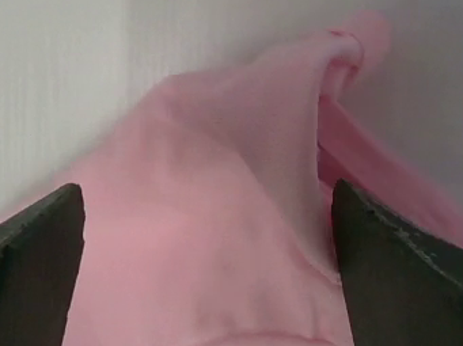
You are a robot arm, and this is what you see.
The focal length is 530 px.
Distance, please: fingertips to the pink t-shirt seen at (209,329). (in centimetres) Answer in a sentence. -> The gap from the gripper tips to the pink t-shirt is around 6.6 cm.
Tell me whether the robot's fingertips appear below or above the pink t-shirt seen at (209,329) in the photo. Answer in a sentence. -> The robot's fingertips appear above the pink t-shirt seen at (209,329) in the photo.
